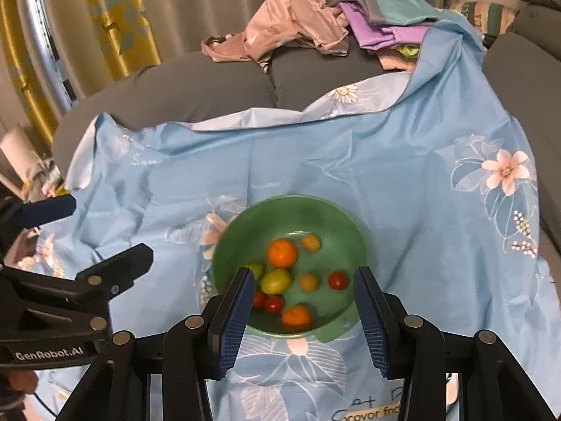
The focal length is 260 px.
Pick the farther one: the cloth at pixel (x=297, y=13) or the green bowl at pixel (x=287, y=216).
cloth
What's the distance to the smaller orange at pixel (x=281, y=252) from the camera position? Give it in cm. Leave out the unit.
36.9
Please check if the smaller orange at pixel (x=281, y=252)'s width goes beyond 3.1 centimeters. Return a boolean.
True
